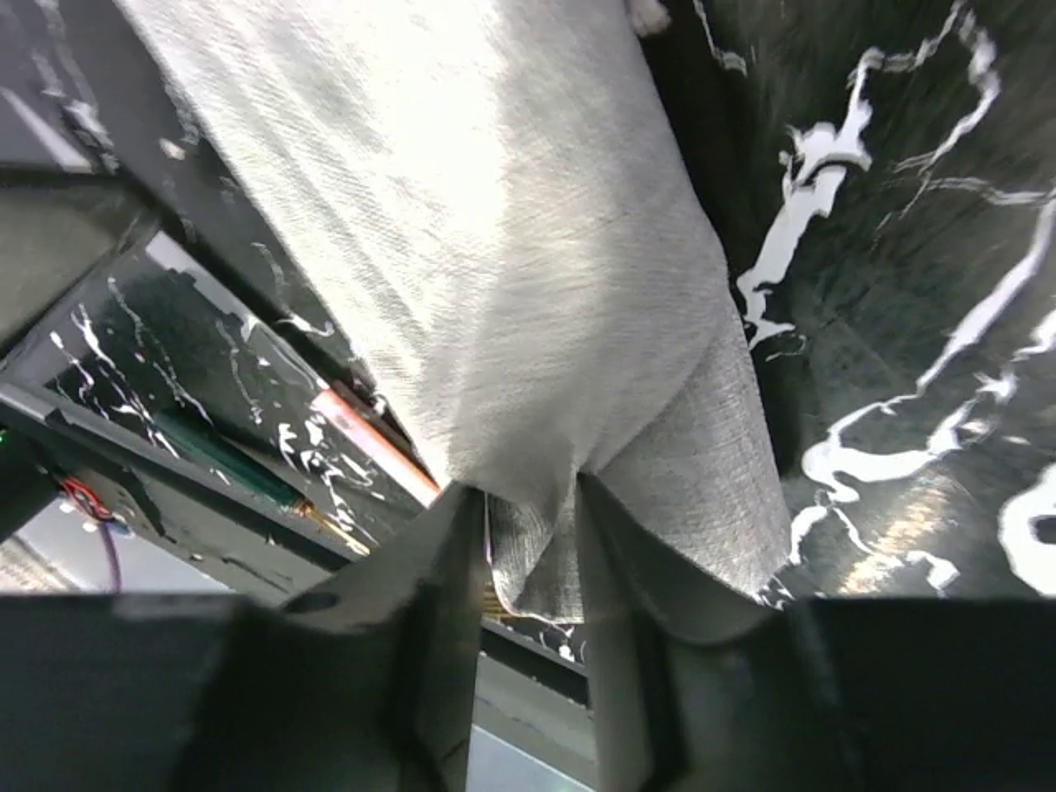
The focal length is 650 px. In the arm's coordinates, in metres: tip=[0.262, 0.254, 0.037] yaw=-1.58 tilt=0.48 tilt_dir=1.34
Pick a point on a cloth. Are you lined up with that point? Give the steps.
Cloth: pixel (464, 165)
Going straight down, the gripper lands at: (526, 487)
Error right in the picture ≈ -0.020 m
Error up in the picture ≈ 0.066 m
Picture right, in the arm's axes = (cos(yaw), sin(yaw)) = (cos(-1.58), sin(-1.58)) = (-0.009, -1.000)
Picture up, in the arm's axes = (-sin(yaw), cos(yaw)) = (1.000, -0.009)
Move = error right * picture right + error up * picture up = -0.020 * (-0.009, -1.000) + 0.066 * (1.000, -0.009) = (0.066, 0.019) m
Goal = tip + move = (0.262, 0.254) + (0.066, 0.019) = (0.328, 0.273) m
Length of the move = sqrt(0.066^2 + 0.019^2) = 0.069 m
Lined up (within 0.02 m)? 0.069 >= 0.02, so no
